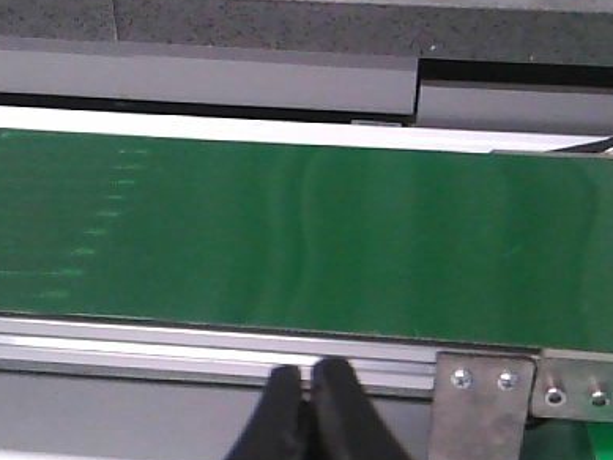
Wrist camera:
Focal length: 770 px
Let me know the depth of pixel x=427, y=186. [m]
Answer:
Looks like 0.365 metres.
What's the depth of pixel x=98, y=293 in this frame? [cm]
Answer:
It's roughly 29.3 centimetres from the lens.
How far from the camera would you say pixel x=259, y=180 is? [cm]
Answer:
36.7 centimetres from the camera.
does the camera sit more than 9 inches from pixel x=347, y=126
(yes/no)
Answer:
Yes
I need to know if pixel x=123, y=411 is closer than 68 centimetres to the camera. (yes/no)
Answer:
Yes
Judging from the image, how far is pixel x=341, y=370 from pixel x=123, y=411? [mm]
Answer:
I'd say 238 millimetres.
